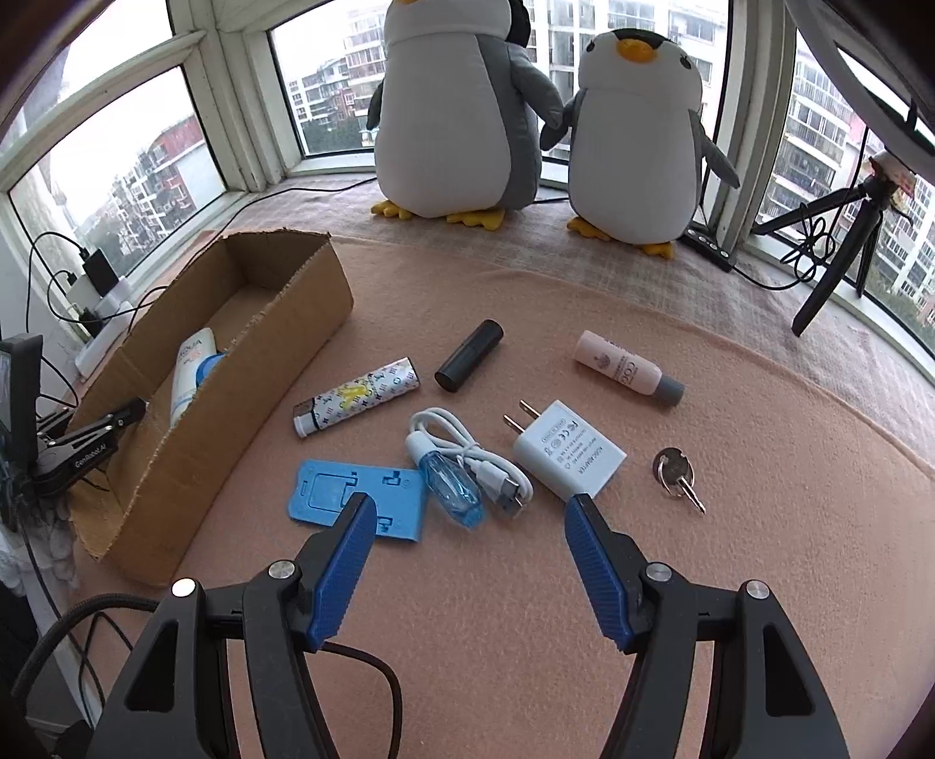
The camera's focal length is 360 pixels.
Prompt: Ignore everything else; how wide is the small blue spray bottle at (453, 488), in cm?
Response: roughly 1.7 cm

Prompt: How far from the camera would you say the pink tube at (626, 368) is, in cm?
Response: roughly 19.6 cm

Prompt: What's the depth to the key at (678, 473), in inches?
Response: roughly 6.6 in

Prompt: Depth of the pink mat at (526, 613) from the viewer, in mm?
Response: roughly 146 mm

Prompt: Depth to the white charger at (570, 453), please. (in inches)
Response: roughly 6.5 in

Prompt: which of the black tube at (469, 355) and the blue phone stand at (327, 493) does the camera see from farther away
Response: the black tube

